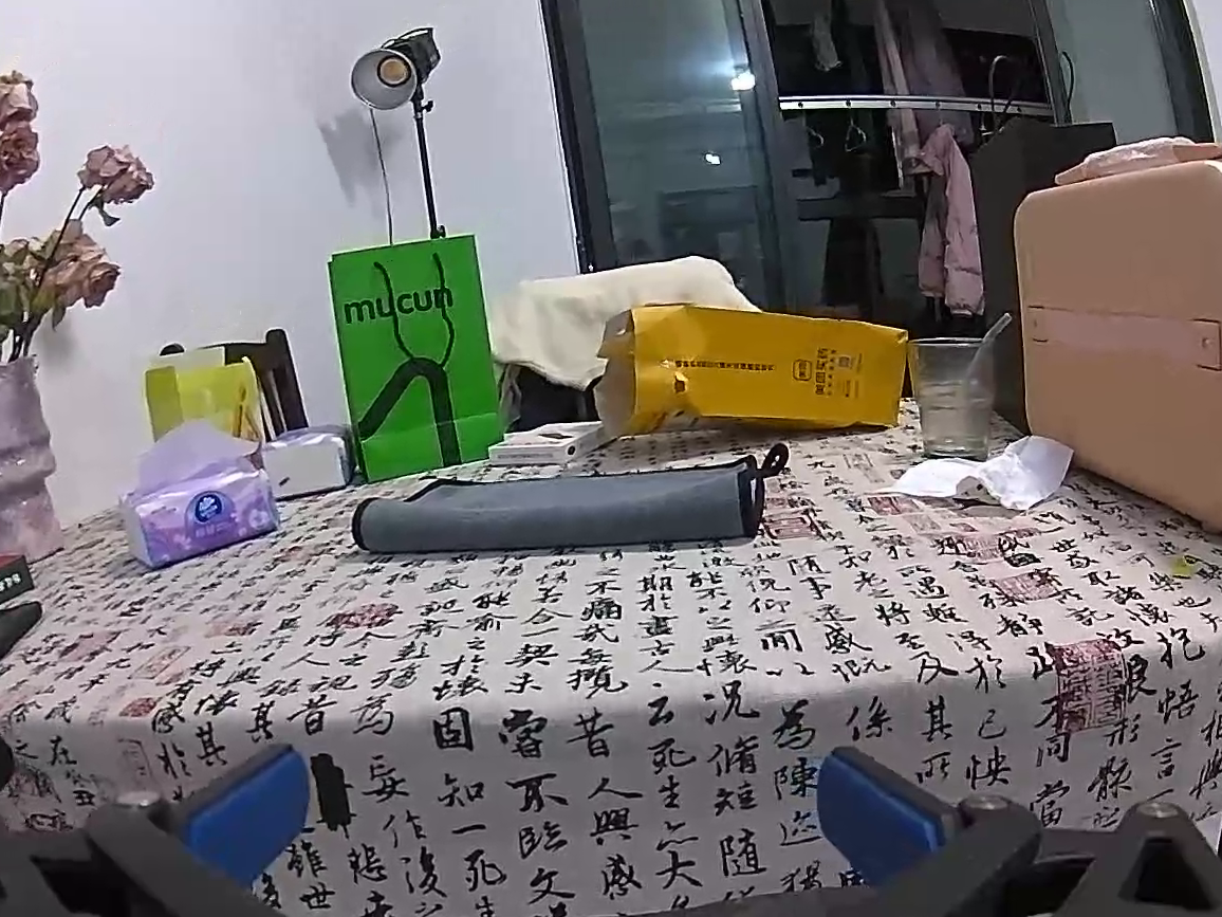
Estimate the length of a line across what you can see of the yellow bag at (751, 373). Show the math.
True size ≈ 11.0 cm
Opposite edges: (749, 312), (753, 421)
Size in pixels = √((753 - 749)² + (421 - 312)²) = 109 px
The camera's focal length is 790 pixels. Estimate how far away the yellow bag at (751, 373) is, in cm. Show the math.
Depth = focal length · true size / size in pixels = 790 · 11.0 / 109 = 79.7 cm
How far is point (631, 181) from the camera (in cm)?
223.7
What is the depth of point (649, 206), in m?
2.258
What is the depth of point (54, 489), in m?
0.931
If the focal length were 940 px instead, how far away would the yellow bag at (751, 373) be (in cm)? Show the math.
Depth = focal length · true size / size in pixels = 940 · 11.0 / 109 = 94.9 cm
